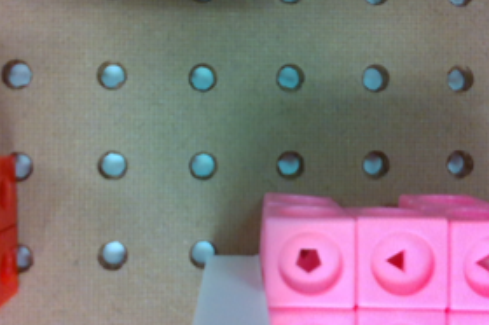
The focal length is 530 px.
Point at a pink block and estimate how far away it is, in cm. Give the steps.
Location: (402, 243)
Edges: (358, 258), (446, 258)
Apparent span = 446 − 358 = 88 px
Actual span ≈ 2.0 cm
Depth = focal length × actual span ÷ apparent span = 530 × 2.0 ÷ 88 = 12.0 cm
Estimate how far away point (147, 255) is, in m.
0.15
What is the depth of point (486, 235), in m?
0.12
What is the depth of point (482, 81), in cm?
16.1
